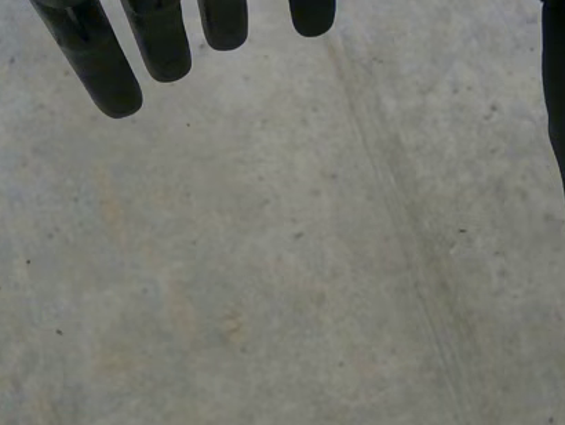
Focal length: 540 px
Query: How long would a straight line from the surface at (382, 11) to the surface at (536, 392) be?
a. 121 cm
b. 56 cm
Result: b
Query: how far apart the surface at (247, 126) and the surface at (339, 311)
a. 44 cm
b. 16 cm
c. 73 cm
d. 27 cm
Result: d
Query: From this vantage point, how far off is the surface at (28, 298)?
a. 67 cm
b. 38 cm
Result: a
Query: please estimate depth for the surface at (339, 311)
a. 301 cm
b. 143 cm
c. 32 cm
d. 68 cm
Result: d
